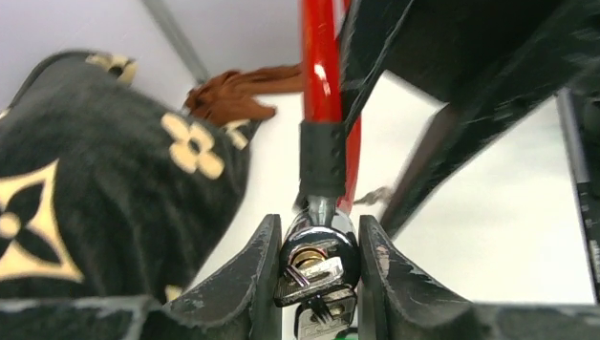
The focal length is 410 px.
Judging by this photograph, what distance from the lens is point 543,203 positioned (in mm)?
461

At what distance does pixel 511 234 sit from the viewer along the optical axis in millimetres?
453

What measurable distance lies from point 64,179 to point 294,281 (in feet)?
1.473

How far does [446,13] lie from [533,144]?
1.483 feet

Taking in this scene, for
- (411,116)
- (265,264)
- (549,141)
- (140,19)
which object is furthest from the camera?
(140,19)

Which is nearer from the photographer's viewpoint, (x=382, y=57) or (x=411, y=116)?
(x=382, y=57)

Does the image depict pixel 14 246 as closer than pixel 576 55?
No

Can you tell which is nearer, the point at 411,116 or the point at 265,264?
the point at 265,264

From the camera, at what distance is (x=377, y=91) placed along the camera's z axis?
707 millimetres

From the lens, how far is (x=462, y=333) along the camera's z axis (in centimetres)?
3.9

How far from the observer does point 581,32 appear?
0.111m

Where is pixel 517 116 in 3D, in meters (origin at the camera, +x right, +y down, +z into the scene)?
(0.072, -0.018, 0.132)

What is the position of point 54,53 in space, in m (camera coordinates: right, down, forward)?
(-0.397, -0.189, 0.696)

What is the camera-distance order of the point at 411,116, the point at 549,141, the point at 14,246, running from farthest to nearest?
1. the point at 411,116
2. the point at 549,141
3. the point at 14,246

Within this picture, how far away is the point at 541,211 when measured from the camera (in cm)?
45.6

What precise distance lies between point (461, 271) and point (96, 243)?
0.408 meters

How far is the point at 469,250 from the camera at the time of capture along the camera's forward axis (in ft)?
1.509

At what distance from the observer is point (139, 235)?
20.09 inches

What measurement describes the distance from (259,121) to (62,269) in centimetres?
41.2

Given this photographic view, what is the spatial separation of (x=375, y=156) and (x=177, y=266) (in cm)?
31.6

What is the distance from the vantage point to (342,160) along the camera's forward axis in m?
0.138

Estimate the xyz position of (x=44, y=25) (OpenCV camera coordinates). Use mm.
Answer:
(-406, -231, 684)

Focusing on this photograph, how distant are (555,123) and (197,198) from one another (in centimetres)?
49.5
